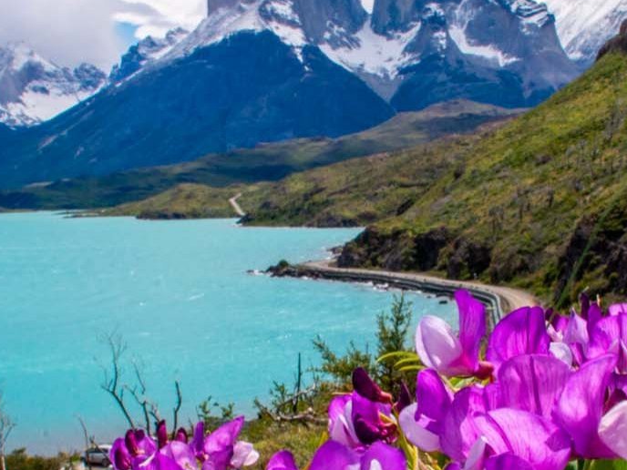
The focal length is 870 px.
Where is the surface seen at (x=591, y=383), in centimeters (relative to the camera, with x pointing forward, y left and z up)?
(81, -27, -14)

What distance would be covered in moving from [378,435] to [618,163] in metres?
74.1

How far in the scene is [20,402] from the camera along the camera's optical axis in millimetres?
48467

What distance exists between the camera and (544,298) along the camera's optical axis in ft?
170

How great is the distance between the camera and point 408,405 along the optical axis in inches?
45.8

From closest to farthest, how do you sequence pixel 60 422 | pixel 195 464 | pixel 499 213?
pixel 195 464 → pixel 60 422 → pixel 499 213

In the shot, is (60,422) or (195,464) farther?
(60,422)

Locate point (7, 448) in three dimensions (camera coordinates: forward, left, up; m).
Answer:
(39.54, 13.85, -9.75)

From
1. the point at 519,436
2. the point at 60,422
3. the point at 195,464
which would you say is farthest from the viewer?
the point at 60,422

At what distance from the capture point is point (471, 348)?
1.14m

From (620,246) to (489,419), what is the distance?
44.5 meters

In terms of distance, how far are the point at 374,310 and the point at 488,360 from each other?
65471mm

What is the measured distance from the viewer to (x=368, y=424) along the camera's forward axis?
1.12 meters

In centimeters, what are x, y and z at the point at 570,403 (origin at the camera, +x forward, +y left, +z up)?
(82, -25, -16)

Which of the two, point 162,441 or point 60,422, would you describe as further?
point 60,422

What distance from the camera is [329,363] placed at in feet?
46.7

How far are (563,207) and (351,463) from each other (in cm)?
7058

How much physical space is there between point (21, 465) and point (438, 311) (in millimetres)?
33588

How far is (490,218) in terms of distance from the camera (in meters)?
74.9

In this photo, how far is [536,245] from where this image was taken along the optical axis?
6370cm

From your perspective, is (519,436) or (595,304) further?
(595,304)

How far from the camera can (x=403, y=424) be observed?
0.94m

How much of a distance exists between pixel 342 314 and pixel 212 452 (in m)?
65.5
